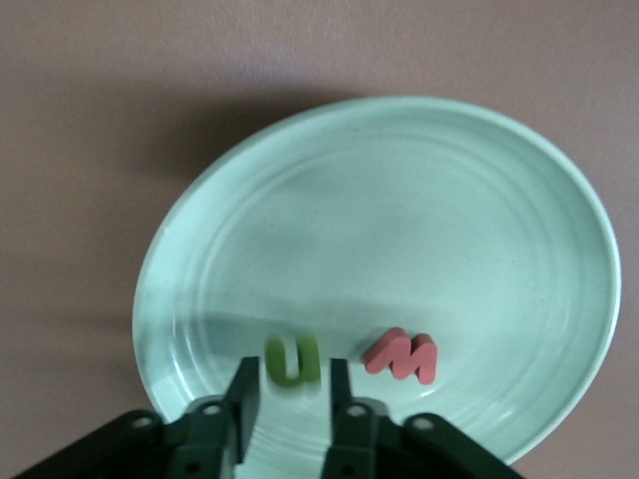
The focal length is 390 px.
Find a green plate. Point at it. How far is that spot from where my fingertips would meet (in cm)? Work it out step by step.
Where the fingertips would meet: pixel (296, 381), depth: about 16.4 cm
Green plate: pixel (419, 191), depth: about 15.9 cm
Ahead = object depth - fingertip depth = 15.9 - 16.4 = -0.5 cm
Right of the fingertips: about 5.1 cm
Down from the fingertips: about -8.0 cm
Distance = sqrt(ahead^2 + right^2 + down^2) = sqrt((-0.5)^2 + 5.1^2 + (-8.0)^2) = 9.5 cm
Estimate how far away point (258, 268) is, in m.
0.168
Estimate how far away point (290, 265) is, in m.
0.169
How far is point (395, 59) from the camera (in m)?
0.144
